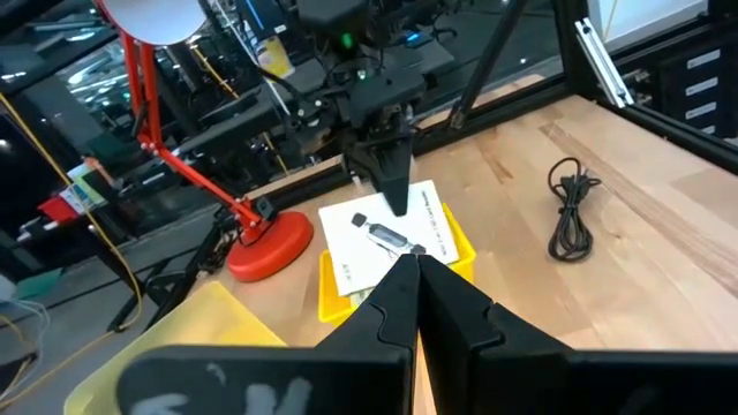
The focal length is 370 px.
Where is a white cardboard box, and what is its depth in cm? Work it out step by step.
Pixel: (370, 236)
Opposite edges: (331, 252), (446, 222)
Size in pixels = sqrt((446 - 331)^2 + (252 - 222)^2) = 119 px
Physical size: about 11.3 cm
Distance = focal length * physical size / size in pixels = 370 * 11.3 / 119 = 35.1 cm
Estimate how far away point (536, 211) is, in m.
0.43
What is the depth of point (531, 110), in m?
0.65
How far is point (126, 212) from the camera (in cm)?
356.8
